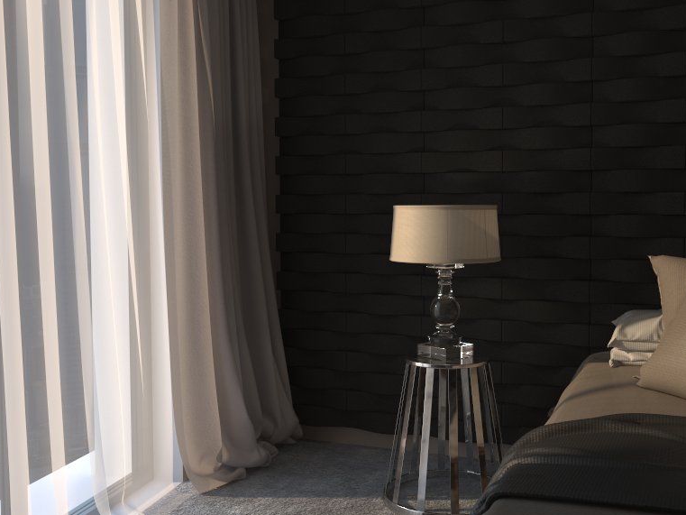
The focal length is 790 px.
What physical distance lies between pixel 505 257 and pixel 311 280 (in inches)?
40.4

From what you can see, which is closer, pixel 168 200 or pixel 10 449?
pixel 10 449

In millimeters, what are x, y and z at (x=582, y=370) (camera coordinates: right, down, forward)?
(986, 464, 3213)

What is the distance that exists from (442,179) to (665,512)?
234 cm

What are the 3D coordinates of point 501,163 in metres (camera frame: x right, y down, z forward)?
(0.74, -0.44, 3.64)

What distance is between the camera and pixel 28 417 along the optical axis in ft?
8.28

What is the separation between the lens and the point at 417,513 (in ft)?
10.2

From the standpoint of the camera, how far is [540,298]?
364 centimetres

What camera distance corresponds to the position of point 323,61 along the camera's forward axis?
13.1 ft

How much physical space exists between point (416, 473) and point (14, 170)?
2.13 meters

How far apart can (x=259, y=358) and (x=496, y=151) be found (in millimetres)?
1515

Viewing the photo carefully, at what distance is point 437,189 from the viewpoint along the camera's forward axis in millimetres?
3805

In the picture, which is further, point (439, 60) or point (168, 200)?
point (439, 60)

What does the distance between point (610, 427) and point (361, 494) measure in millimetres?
1556

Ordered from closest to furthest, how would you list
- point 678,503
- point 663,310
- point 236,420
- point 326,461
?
point 678,503 < point 663,310 < point 236,420 < point 326,461

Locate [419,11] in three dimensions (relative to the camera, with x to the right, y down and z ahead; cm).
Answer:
(37, -119, 380)

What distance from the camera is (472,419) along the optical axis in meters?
3.80

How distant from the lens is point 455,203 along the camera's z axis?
378 cm

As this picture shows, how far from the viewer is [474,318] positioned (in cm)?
375

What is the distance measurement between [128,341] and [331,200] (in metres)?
1.36

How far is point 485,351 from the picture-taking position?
375 cm

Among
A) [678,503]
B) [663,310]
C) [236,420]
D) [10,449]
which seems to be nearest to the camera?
[678,503]

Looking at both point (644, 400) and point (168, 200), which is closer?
point (644, 400)
